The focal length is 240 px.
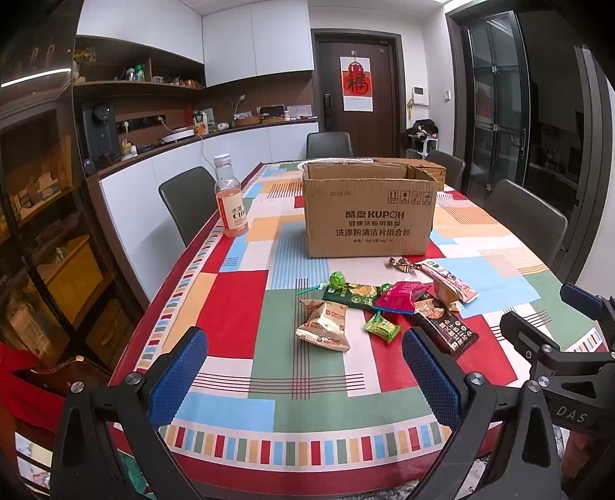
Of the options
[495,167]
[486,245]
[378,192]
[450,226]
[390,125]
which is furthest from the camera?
[390,125]

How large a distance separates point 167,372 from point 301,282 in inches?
12.80

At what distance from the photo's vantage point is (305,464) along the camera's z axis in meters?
0.163

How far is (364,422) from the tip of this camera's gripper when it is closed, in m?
0.156

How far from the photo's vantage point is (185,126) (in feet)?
6.174

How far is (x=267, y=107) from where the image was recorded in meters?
1.996

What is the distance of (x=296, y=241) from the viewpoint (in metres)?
0.507

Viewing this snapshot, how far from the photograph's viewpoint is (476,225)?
522mm

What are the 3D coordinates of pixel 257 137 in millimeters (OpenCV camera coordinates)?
(-443, -1160, 1956)

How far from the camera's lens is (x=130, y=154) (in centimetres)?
106.6

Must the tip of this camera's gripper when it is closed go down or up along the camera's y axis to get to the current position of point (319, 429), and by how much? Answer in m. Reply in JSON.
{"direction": "down", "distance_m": 0.133}

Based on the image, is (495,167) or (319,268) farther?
(495,167)

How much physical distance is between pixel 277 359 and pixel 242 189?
0.764 metres

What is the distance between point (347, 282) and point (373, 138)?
2592 mm

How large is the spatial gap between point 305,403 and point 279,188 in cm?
76.2

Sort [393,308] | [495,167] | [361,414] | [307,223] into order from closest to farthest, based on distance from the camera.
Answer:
[361,414], [393,308], [307,223], [495,167]

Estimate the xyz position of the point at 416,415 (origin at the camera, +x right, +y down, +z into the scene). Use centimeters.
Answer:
(11.8, 16.2, 19.0)

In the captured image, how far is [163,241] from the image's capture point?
1.098 metres

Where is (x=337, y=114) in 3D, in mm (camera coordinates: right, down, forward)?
(361, -1626, 2233)

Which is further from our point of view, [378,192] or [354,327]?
[378,192]

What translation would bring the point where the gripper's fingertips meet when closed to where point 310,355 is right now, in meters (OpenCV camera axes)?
(0.007, 0.080, 0.144)

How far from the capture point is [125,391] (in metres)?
0.054

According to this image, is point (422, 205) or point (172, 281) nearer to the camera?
point (422, 205)

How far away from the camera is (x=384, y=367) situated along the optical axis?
0.248 meters

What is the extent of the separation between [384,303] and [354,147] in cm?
259.7

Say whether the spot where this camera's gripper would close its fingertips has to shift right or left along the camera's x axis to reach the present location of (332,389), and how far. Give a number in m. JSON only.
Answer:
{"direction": "right", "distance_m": 0.030}
